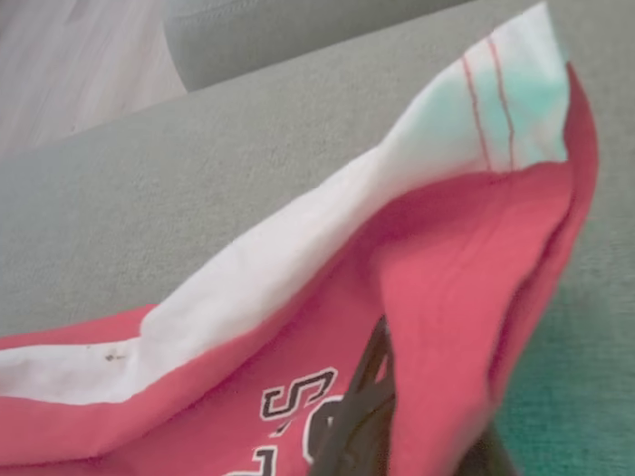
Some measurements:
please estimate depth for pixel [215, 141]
27.4cm

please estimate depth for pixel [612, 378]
11.2cm

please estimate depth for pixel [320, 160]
22.0cm

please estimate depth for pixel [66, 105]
141.0cm

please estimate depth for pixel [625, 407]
10.7cm

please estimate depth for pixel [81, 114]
133.4cm

